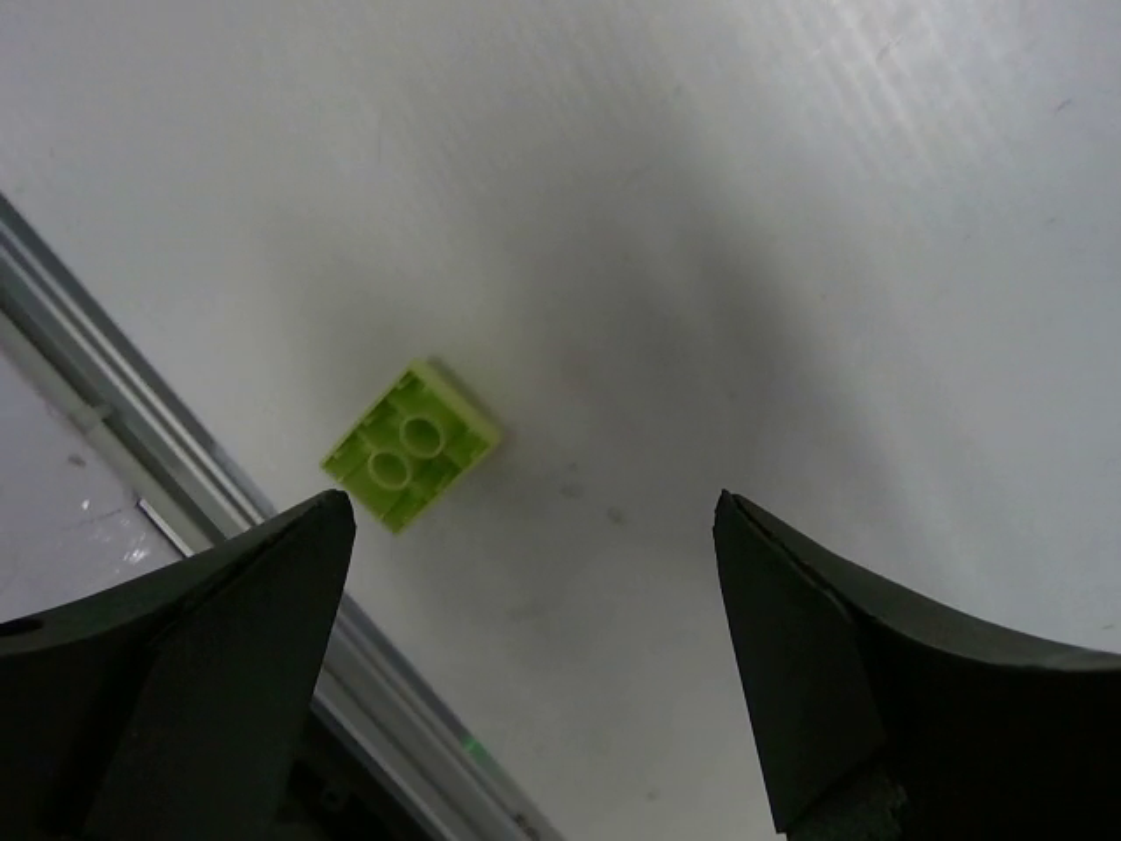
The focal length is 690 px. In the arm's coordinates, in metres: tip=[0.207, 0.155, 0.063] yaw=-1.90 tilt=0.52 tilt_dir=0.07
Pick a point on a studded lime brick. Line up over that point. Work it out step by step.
Studded lime brick: at (423, 437)
Where the gripper would land: (581, 413)
Error right in the image ≈ -0.041 m
Error up in the image ≈ -0.003 m
Image right, in the arm's axes = (cos(yaw), sin(yaw)) = (cos(-1.90), sin(-1.90)) = (-0.323, -0.946)
Image up, in the arm's axes = (-sin(yaw), cos(yaw)) = (0.946, -0.323)
Move = error right * image right + error up * image up = -0.041 * (-0.323, -0.946) + (-0.003) * (0.946, -0.323) = (0.010, 0.040) m
New position = tip + move = (0.207, 0.155) + (0.010, 0.040) = (0.217, 0.195) m
Distance to move = sqrt(0.010^2 + 0.040^2) = 0.041 m
Lined up already (within 0.02 m)? 0.041 >= 0.02, so no
